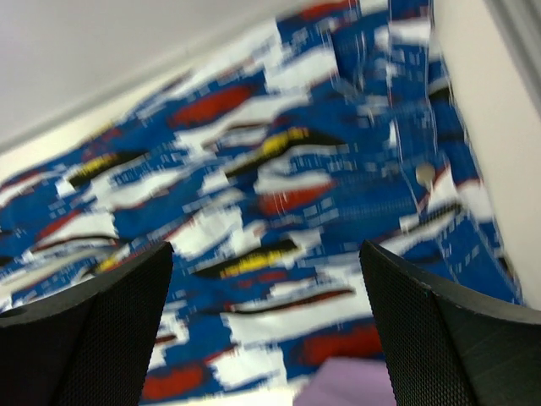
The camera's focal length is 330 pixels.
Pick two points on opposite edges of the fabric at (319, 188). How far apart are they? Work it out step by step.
Physical size: about 54.0 cm
Opposite edges: (51, 273), (468, 142)
Size in the image = sqrt((468 - 51)^2 + (273 - 142)^2) = 437 px
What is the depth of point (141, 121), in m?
0.42
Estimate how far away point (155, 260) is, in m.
0.13
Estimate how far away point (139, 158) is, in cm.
43.3
